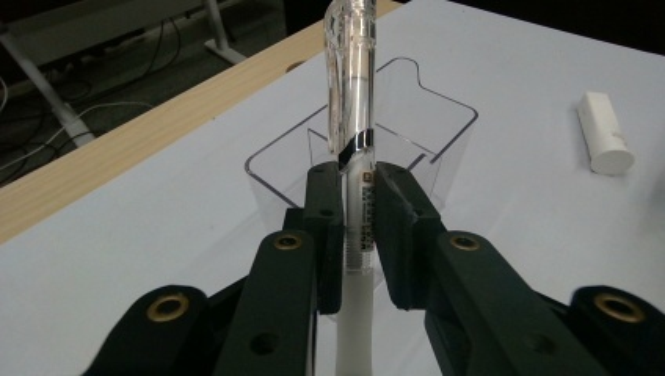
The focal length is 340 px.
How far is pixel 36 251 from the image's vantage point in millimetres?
250

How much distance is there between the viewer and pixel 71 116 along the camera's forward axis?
1319 millimetres

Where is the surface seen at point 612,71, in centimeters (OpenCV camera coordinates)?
(31.0, -13.0, 37.5)

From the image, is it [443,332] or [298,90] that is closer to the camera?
[443,332]

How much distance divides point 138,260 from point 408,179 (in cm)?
22.4

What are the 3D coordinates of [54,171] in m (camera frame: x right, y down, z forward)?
(-0.275, -0.017, 0.333)

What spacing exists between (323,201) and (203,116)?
340mm

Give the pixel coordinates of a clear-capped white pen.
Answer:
[353,118]

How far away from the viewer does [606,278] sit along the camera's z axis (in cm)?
22.1

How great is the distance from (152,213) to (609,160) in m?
0.365

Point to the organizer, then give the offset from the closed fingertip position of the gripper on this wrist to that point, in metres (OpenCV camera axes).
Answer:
(439, 132), offset (0.061, -0.044, 0.112)

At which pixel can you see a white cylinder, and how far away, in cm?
[604,132], 27.7 cm

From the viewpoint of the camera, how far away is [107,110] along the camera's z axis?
1420 mm

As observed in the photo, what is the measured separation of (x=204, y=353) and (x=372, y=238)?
54mm

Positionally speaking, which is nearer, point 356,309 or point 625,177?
point 356,309

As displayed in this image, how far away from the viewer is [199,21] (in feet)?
6.385

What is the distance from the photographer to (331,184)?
0.094m

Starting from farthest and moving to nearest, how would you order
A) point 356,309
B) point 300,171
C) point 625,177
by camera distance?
point 625,177 → point 300,171 → point 356,309

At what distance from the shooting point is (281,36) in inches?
71.39

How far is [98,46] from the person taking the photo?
5.382 feet
